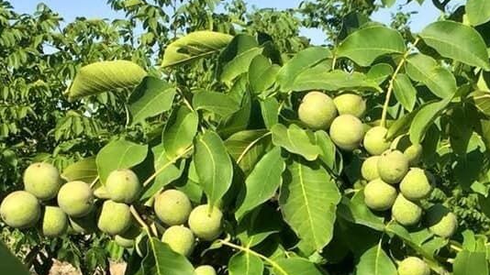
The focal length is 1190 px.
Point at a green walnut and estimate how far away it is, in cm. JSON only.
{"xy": [42, 181], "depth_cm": 136.1}
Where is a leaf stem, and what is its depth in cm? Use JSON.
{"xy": [392, 81], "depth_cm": 144.1}
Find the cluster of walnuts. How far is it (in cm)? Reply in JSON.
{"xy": [381, 164], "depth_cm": 138.7}
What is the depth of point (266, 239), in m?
1.417
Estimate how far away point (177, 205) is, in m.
1.353
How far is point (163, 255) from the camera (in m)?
1.307
